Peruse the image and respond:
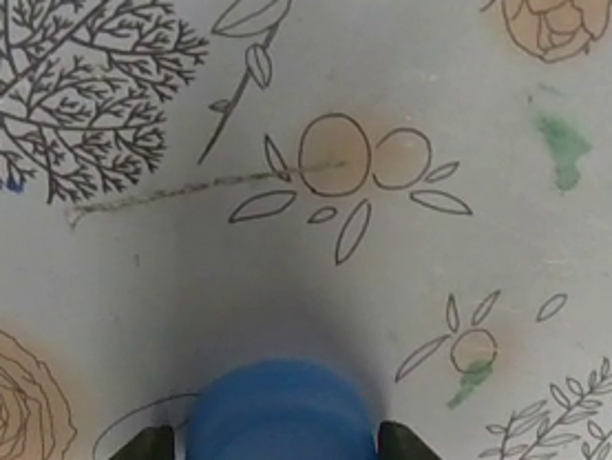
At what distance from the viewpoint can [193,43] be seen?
125 millimetres

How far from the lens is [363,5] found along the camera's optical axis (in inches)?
4.92

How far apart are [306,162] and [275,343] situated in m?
0.031

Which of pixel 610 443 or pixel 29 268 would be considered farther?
pixel 610 443

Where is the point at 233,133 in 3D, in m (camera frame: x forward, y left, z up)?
(0.130, 0.011, 0.014)

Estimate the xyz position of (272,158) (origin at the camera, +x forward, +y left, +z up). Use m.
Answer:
(0.132, 0.005, 0.010)

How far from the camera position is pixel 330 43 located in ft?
0.415

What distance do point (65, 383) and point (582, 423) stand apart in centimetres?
9.1

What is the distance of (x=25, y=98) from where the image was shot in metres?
0.126

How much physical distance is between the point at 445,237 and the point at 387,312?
15mm

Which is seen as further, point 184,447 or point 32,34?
point 184,447

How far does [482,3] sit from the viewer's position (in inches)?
4.97

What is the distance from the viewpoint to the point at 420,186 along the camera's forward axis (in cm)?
13.5

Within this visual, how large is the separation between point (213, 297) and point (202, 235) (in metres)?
0.011

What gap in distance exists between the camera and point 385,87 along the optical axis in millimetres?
129

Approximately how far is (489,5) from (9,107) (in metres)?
0.069

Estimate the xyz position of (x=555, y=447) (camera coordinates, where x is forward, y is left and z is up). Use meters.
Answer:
(0.155, -0.045, -0.040)

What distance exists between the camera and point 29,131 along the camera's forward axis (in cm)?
12.7

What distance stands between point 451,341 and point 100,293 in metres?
0.058

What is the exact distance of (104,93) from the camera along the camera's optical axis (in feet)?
0.414
